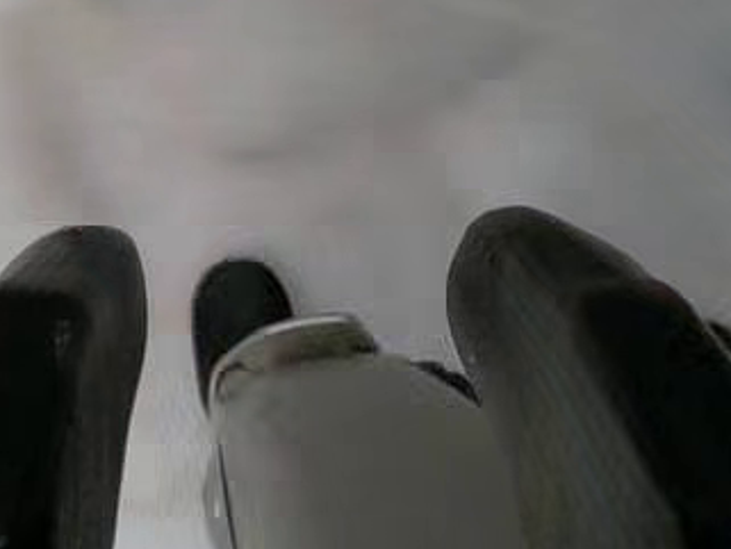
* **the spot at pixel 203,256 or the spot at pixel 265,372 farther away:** spot at pixel 203,256
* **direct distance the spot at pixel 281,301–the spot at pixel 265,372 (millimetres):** 439
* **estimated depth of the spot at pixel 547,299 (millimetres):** 83
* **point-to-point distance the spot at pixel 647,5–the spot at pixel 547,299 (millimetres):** 786
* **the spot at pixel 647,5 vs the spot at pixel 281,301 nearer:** spot at pixel 281,301
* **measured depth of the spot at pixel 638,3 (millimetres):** 800
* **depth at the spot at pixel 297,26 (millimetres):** 727
